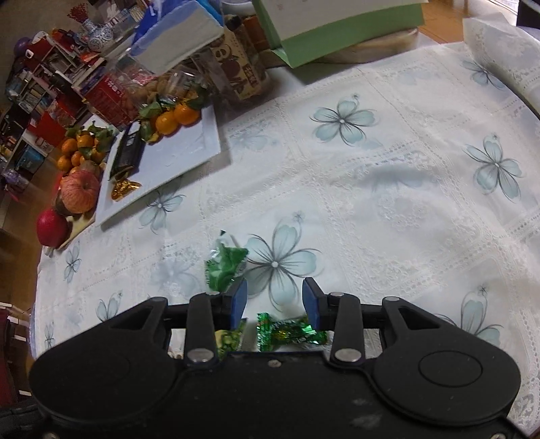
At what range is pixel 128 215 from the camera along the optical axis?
0.331 m

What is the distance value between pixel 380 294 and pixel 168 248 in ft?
0.760

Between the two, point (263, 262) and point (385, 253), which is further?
point (263, 262)

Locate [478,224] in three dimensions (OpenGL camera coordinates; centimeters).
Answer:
(17.9, -0.2, -17.1)

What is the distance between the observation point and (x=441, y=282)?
0.167 meters

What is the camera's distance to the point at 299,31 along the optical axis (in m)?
0.251

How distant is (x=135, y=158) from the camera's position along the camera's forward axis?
1.188ft

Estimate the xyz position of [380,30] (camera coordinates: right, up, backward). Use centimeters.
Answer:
(15.3, 28.0, -26.7)

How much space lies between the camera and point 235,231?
256 mm

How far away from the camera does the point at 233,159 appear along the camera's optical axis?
300 millimetres

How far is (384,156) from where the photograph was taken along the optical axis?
0.231m

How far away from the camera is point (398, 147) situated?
23.0cm

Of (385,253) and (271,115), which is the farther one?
(271,115)

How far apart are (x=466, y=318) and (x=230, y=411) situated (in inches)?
7.78

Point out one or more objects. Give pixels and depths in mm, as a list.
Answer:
- green packet [224, 265]: 207 mm
- green foil candy [290, 333]: 182 mm

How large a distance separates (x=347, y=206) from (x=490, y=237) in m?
0.141

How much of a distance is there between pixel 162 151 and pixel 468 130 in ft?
1.392

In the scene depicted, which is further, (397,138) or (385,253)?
(397,138)
